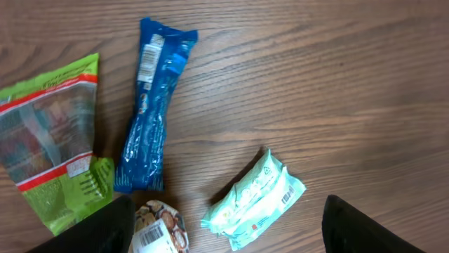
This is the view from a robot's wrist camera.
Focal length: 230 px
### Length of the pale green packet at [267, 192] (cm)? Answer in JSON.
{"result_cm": 10.9}

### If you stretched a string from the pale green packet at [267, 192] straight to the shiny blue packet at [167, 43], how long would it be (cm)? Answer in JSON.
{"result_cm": 20.0}

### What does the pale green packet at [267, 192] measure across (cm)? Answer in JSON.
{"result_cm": 6.6}

